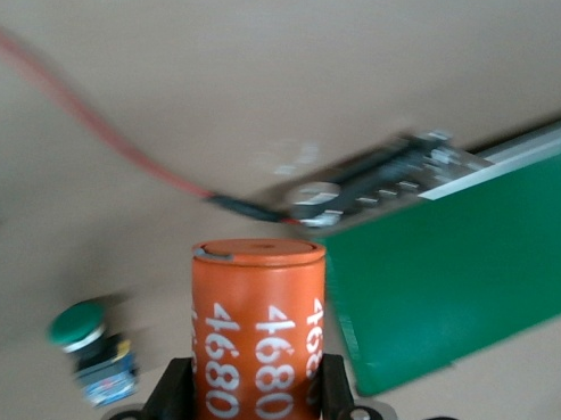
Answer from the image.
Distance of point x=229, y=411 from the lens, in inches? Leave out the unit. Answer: 5.2
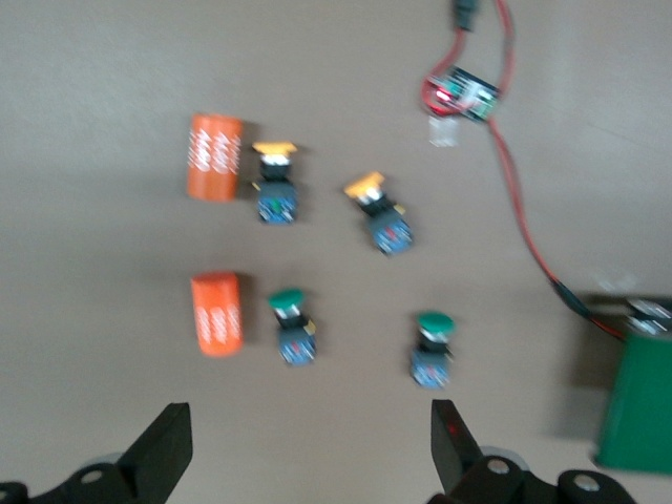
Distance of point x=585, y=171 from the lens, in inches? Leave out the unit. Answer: 16.0
